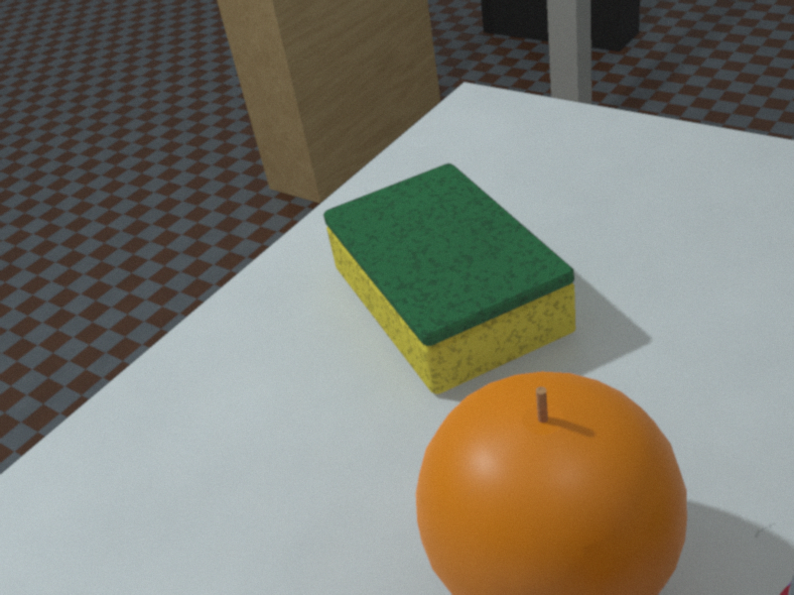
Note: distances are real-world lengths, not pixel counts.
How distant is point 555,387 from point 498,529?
0.04 metres

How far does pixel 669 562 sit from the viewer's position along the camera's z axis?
0.22 m

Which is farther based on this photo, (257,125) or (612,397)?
(257,125)

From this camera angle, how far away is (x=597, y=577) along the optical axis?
0.21 m

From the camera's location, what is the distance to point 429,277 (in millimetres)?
330

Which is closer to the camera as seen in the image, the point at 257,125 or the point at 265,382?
the point at 265,382

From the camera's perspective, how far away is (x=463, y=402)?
0.24 m

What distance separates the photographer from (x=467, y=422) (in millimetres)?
231

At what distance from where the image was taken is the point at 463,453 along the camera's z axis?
0.23 metres

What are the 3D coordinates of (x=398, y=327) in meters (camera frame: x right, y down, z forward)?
(0.001, 0.011, 0.332)

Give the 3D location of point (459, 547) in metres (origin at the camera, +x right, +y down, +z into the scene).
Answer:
(0.015, 0.061, 0.220)

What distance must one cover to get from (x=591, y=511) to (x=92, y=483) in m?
0.19

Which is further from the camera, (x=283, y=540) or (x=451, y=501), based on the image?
(x=283, y=540)

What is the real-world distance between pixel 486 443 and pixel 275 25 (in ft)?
5.69

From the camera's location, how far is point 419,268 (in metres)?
0.34

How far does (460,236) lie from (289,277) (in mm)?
87

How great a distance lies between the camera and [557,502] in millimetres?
210
